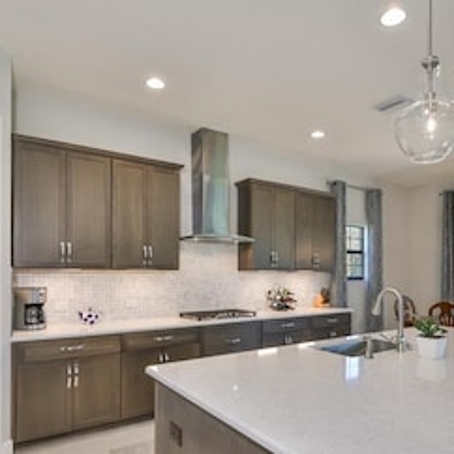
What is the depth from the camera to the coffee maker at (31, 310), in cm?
340.2
